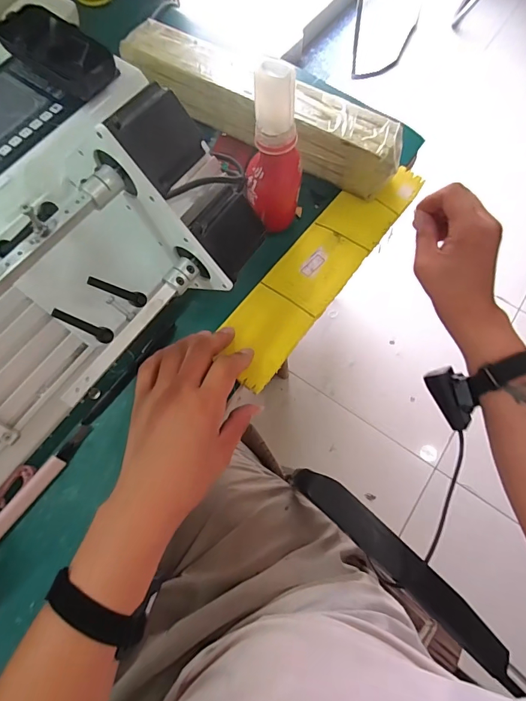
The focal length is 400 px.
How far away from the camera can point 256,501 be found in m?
0.523

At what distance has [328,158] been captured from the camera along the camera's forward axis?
18.39 inches

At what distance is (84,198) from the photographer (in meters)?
0.266

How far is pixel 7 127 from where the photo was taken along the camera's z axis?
34.8 cm

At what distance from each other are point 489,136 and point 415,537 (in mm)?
1632

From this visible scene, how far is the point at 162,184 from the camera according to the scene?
0.273m

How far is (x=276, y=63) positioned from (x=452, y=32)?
210.9 centimetres

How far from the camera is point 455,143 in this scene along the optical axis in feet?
5.499

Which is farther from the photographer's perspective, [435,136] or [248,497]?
[435,136]

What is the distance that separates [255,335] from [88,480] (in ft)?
0.708

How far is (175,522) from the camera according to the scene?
1.095 ft

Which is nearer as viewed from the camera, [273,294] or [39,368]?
[39,368]

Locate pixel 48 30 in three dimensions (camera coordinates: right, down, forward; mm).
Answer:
(-186, -278, 349)

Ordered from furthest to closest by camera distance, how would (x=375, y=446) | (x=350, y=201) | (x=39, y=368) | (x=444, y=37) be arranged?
(x=444, y=37) → (x=375, y=446) → (x=350, y=201) → (x=39, y=368)

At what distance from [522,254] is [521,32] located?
1.065 metres

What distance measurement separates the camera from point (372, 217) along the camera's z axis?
0.480 m

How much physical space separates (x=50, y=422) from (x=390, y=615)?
0.446 metres

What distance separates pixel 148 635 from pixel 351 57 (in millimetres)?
2003

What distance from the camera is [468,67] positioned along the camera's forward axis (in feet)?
6.037

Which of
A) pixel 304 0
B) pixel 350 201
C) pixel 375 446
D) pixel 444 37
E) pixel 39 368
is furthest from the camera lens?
pixel 444 37

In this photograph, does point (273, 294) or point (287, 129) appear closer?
point (287, 129)

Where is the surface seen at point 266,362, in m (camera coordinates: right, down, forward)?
(0.004, 0.013, 0.416)

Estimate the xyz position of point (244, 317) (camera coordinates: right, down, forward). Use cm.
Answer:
(-2.0, -3.5, 43.1)
